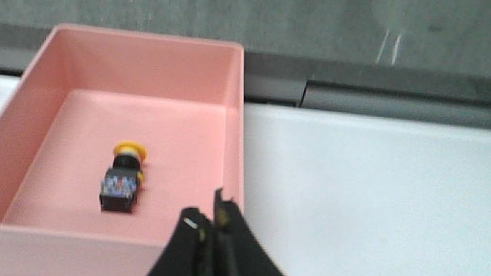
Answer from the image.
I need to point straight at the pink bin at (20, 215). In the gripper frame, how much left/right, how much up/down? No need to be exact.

0.19 meters to the left; 0.20 meters down

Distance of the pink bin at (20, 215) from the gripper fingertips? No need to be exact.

0.42 meters

